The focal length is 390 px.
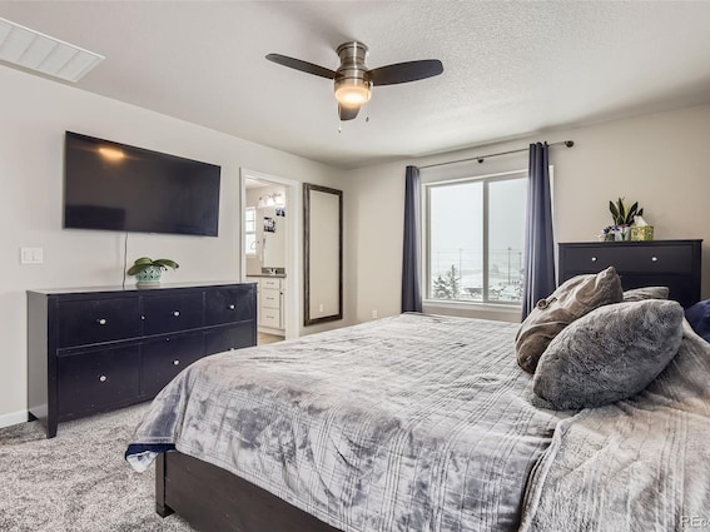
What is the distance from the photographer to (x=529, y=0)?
2041 millimetres

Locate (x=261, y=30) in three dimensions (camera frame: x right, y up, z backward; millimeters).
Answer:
(-559, 1406, -2335)

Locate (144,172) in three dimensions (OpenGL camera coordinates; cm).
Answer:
(-186, 83, -349)

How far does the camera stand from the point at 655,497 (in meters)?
0.76

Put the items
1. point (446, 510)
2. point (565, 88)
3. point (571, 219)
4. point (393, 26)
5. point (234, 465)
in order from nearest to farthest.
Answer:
point (446, 510), point (234, 465), point (393, 26), point (565, 88), point (571, 219)

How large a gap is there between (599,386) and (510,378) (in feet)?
1.42

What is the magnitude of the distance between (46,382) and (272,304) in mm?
3536

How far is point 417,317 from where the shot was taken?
10.3 feet

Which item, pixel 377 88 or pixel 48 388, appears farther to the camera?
pixel 377 88

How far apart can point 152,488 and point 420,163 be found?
447cm

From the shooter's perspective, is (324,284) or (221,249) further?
(324,284)

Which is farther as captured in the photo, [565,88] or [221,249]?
[221,249]

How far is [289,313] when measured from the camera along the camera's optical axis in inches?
205

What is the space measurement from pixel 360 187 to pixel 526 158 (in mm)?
2348

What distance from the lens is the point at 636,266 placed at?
315 centimetres

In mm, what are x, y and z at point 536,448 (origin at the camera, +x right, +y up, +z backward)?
(447, -449, -950)

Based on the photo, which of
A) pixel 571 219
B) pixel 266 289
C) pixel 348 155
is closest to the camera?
pixel 571 219

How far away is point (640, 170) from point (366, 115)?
266 centimetres

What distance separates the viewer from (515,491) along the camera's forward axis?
0.88 meters

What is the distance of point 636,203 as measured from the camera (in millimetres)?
3622

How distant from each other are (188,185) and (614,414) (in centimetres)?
383

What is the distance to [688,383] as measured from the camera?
3.57 ft

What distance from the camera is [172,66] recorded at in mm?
2760
